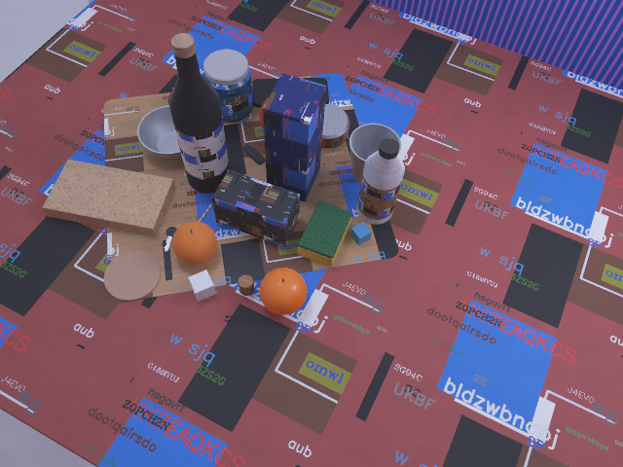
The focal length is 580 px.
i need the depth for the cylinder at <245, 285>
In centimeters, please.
roughly 88.8cm
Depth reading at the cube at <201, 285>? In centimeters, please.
roughly 88.3cm
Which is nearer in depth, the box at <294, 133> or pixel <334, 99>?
the box at <294, 133>
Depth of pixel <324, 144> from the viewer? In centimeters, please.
roughly 105.6cm
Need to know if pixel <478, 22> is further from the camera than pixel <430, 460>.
yes
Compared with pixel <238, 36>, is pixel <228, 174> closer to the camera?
yes
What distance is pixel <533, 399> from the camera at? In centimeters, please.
roughly 84.3cm
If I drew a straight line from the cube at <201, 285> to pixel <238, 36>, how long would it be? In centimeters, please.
roughly 60.1cm
